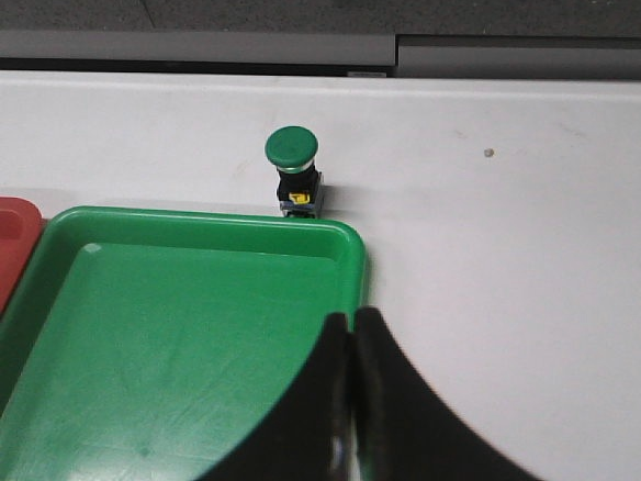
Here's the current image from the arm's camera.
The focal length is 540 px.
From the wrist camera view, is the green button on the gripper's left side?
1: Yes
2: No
1

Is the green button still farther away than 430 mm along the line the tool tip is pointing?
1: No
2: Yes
1

